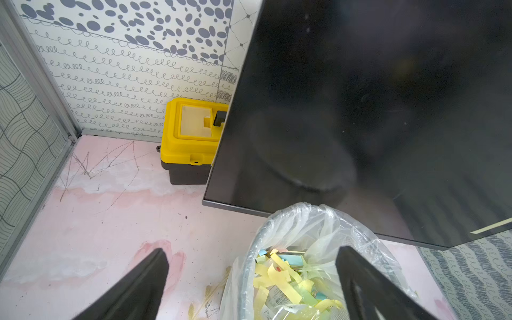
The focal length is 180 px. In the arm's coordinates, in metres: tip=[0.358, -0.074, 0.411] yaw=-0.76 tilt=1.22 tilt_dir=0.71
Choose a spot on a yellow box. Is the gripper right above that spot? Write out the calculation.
Yellow box: pixel (192, 150)
Spot straight below the gripper: (201, 311)
Gap right in the picture ≈ -0.079 m
Gap up in the picture ≈ 0.250 m
Picture right, in the arm's axes = (cos(yaw), sin(yaw)) = (cos(-0.76), sin(-0.76)) = (0.725, -0.689)
Picture up, in the arm's axes = (-sin(yaw), cos(yaw)) = (0.689, 0.725)
Move = gap right * picture right + gap up * picture up = -0.079 * (0.725, -0.689) + 0.250 * (0.689, 0.725) = (0.115, 0.236) m
Target = tip + move = (0.358, -0.074) + (0.115, 0.236) = (0.473, 0.162) m
Distance to move = sqrt(0.115^2 + 0.236^2) = 0.263 m
Lined up (within 0.02 m)? 0.263 >= 0.02, so no
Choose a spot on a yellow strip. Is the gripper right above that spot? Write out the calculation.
Yellow strip: pixel (278, 279)
Spot straight below the gripper: (201, 311)
Gap right in the picture ≈ 0.126 m
Gap up in the picture ≈ 0.039 m
Picture right, in the arm's axes = (cos(yaw), sin(yaw)) = (cos(-0.76), sin(-0.76)) = (0.725, -0.689)
Picture up, in the arm's axes = (-sin(yaw), cos(yaw)) = (0.689, 0.725)
Move = gap right * picture right + gap up * picture up = 0.126 * (0.725, -0.689) + 0.039 * (0.689, 0.725) = (0.118, -0.059) m
Target = tip + move = (0.358, -0.074) + (0.118, -0.059) = (0.476, -0.133) m
Distance to move = sqrt(0.118^2 + (-0.059)^2) = 0.132 m
Lined up (within 0.02 m)? 0.132 >= 0.02, so no
